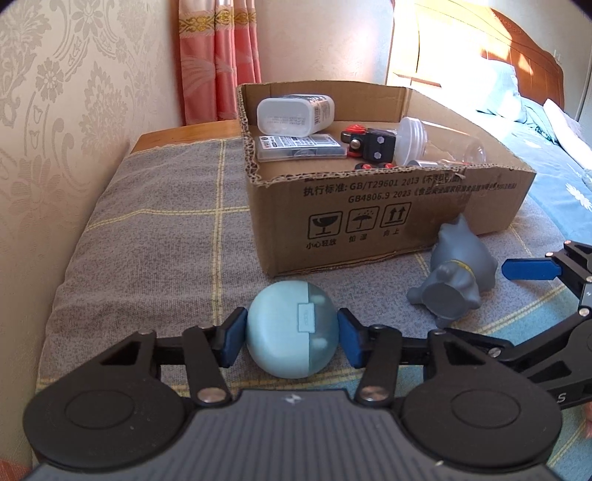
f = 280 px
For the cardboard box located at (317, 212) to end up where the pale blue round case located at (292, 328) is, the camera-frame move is 1.4cm to the left, 5.7cm down and 2.5cm back.
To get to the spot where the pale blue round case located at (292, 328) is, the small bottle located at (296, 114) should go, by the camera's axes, 0.4cm to the left, 17.2cm down and 13.0cm back.
